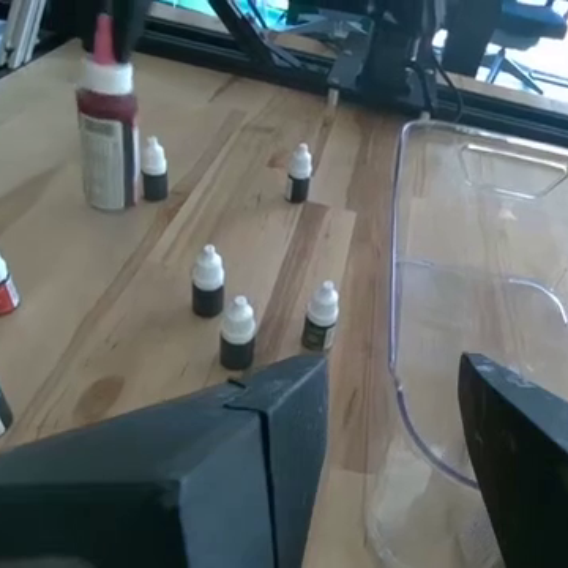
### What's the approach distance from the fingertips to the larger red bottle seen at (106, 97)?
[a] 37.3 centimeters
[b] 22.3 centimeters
[b] 22.3 centimeters

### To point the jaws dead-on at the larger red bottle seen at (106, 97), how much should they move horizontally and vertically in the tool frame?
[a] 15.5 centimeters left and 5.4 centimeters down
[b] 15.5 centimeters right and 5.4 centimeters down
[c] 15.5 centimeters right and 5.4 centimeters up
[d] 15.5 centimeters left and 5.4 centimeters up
[d] 15.5 centimeters left and 5.4 centimeters up

